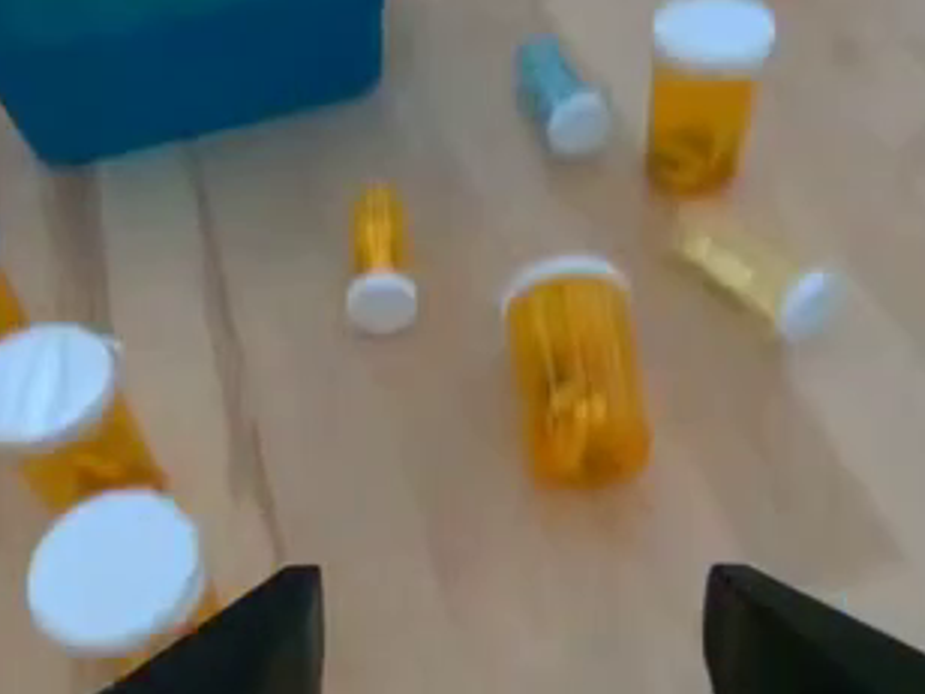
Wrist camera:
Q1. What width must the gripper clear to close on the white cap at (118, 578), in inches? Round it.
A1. 2in

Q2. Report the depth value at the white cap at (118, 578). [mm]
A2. 246mm

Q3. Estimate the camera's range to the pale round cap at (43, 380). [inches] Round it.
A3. 11in

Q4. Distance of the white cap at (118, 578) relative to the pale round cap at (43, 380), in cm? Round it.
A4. 8cm

